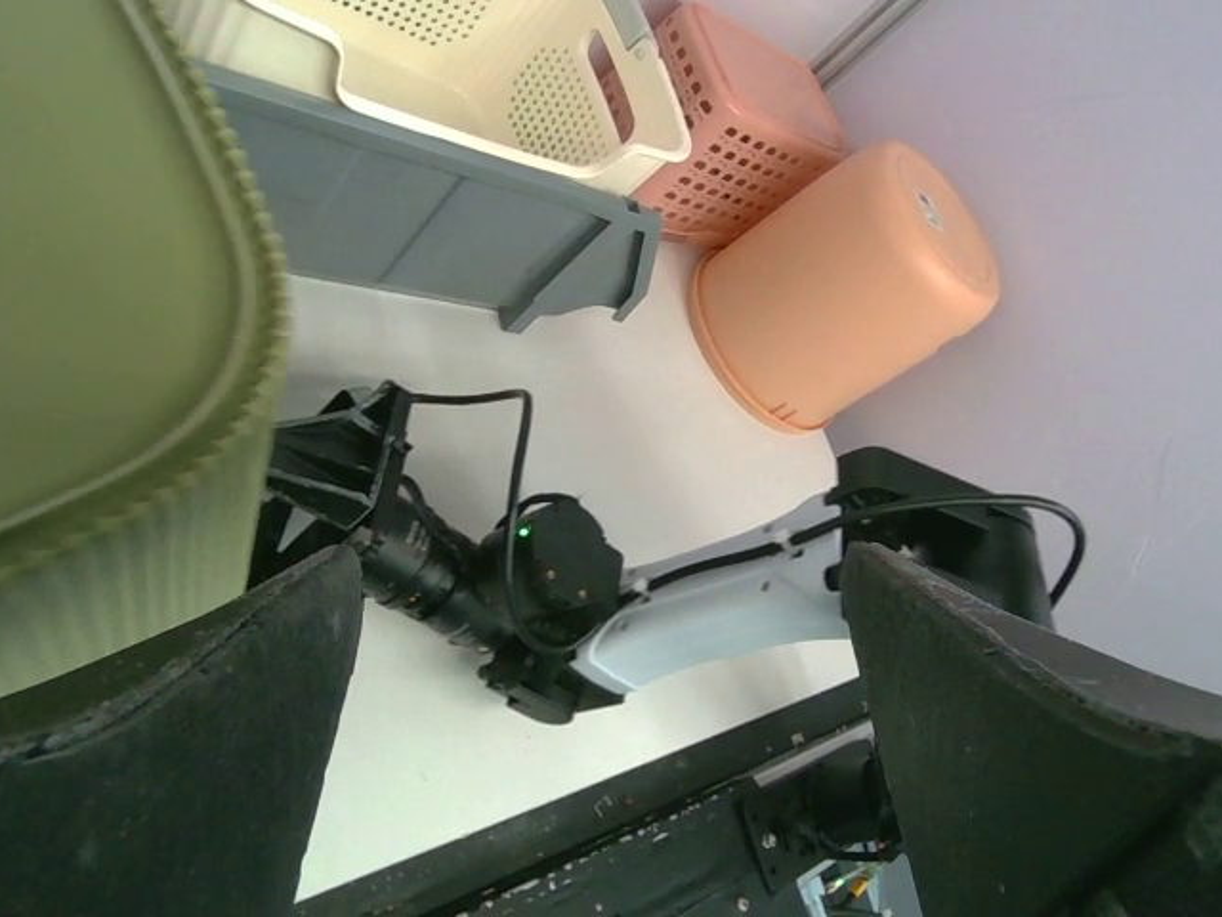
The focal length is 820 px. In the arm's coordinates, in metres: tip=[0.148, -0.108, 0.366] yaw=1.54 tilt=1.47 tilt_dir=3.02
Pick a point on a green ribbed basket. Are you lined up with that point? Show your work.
Green ribbed basket: pixel (69, 526)
Going straight down, the gripper lands at: (135, 814)
Error right in the image ≈ -0.078 m
Error up in the image ≈ 0.010 m
Image right, in the arm's axes = (cos(yaw), sin(yaw)) = (cos(1.54), sin(1.54)) = (0.031, 1.000)
Image up, in the arm's axes = (-sin(yaw), cos(yaw)) = (-1.000, 0.031)
Move = error right * image right + error up * image up = -0.078 * (0.031, 1.000) + 0.010 * (-1.000, 0.031) = (-0.012, -0.078) m
New position = tip + move = (0.148, -0.108) + (-0.012, -0.078) = (0.136, -0.186) m
Length of the move = sqrt((-0.012)^2 + (-0.078)^2) = 0.079 m
Lined up (within 0.02 m)? 0.079 >= 0.02, so no
